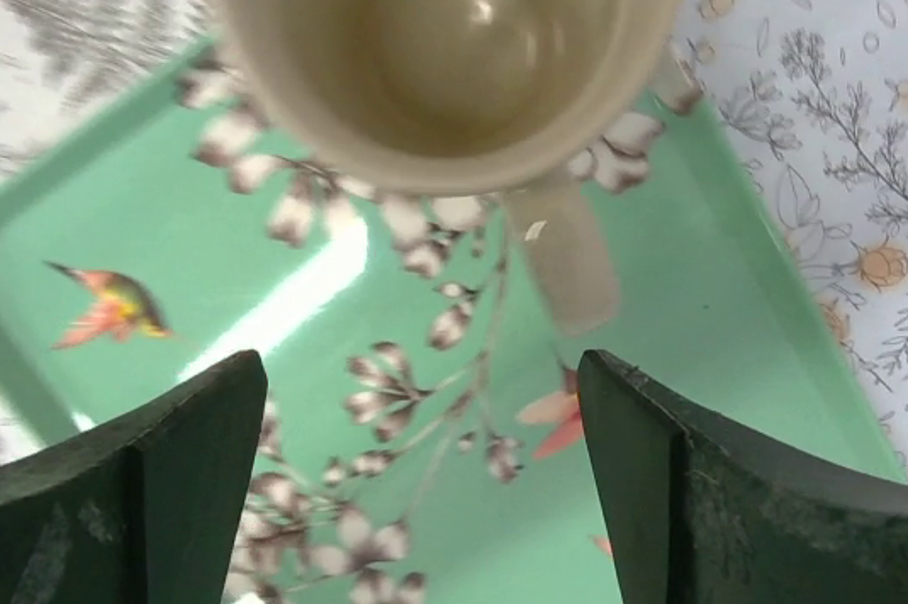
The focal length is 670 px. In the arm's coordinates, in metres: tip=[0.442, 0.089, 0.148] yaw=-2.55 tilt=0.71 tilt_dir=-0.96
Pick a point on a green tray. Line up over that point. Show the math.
Green tray: pixel (420, 540)
Going straight down, the gripper lands at: (425, 279)
Gap right in the image ≈ -0.003 m
Gap up in the image ≈ -0.122 m
Image right, in the arm's axes = (cos(yaw), sin(yaw)) = (cos(-2.55), sin(-2.55)) = (-0.830, -0.558)
Image up, in the arm's axes = (-sin(yaw), cos(yaw)) = (0.558, -0.830)
Move = gap right · image right + gap up · image up = -0.003 · (-0.830, -0.558) + (-0.122) · (0.558, -0.830) = (-0.066, 0.103) m
Target = tip + move = (0.442, 0.089) + (-0.066, 0.103) = (0.376, 0.192) m
Distance to move = √((-0.066)² + 0.103²) = 0.122 m
Lined up already (within 0.02 m)? 0.122 ≥ 0.02, so no
